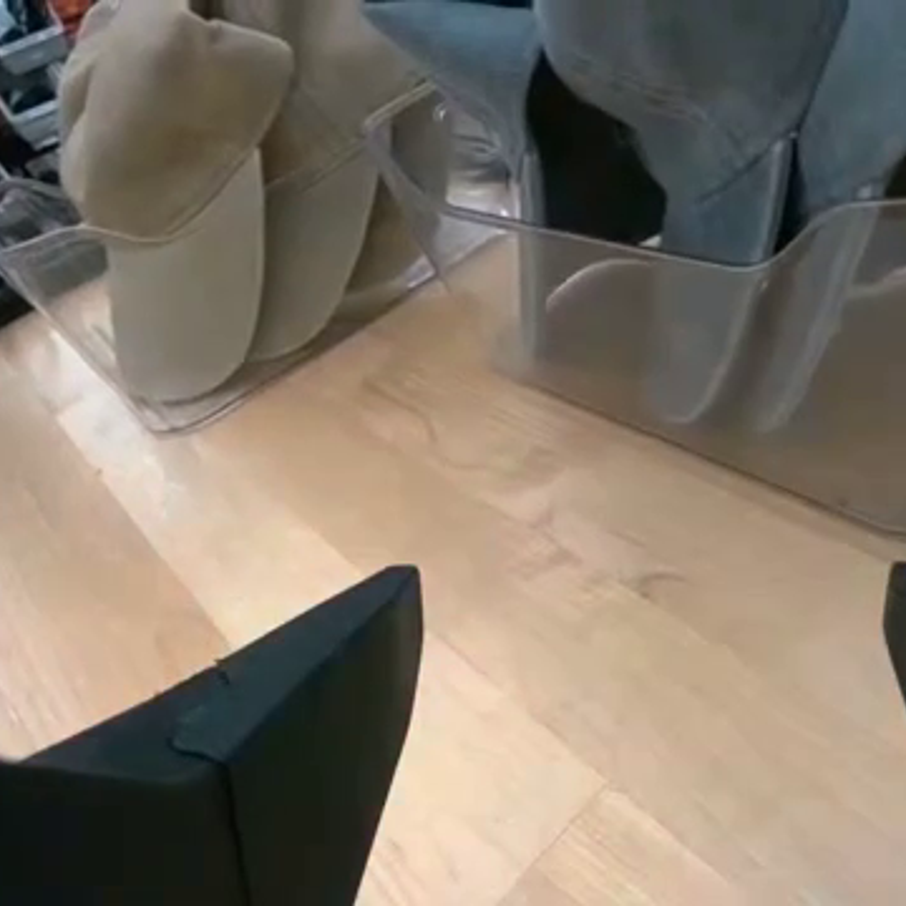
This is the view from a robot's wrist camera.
The lateral move that lines the hand up with the tan hat located at (177, 79) is seventeen centimetres left.
Along the tool axis, the tan hat located at (177, 79) sits beyond the tool tip by twenty-five centimetres.
The up/down move of the end effector in its own frame that lines it up with the tan hat located at (177, 79) is eight centimetres up.
